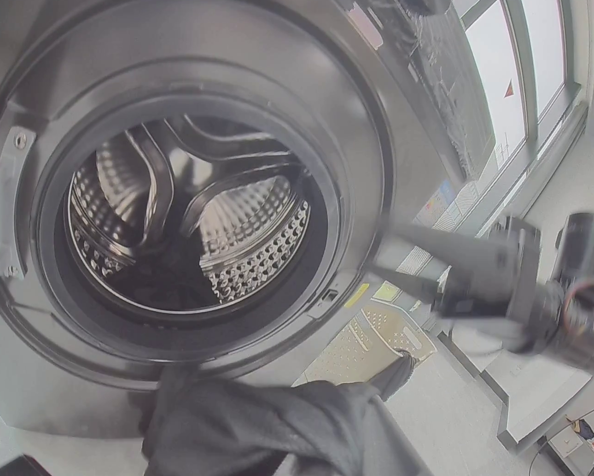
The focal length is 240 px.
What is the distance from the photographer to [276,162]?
52.6cm

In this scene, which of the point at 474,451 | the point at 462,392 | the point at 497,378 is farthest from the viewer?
the point at 497,378

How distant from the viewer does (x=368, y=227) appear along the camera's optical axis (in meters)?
0.306

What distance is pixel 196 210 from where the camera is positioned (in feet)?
1.614

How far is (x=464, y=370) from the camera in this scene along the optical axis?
1.649 m

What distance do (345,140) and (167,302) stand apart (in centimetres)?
33.4

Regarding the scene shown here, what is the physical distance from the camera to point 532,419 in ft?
2.617

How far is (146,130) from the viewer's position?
1.247 feet

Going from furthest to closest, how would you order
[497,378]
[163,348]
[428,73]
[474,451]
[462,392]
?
[497,378]
[462,392]
[474,451]
[163,348]
[428,73]

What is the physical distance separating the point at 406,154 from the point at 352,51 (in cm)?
13.0

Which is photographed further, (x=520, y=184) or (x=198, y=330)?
(x=520, y=184)

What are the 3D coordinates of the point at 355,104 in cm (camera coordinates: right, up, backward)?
(4.8, 12.3, -20.2)

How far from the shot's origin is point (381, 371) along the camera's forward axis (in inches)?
22.74

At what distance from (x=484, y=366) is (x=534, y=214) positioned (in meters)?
1.556

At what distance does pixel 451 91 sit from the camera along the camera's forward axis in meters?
0.208

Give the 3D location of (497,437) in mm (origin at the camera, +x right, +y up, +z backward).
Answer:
(1328, -1377, -921)

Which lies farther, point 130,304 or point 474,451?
point 474,451

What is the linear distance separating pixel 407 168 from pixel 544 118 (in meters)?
2.352

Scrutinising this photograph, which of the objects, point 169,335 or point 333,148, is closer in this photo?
point 333,148

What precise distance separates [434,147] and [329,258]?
195mm

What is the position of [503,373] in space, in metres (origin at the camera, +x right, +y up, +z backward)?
(1.982, -1.319, -1.553)

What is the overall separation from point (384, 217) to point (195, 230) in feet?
1.319

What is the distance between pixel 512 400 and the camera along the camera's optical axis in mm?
1235
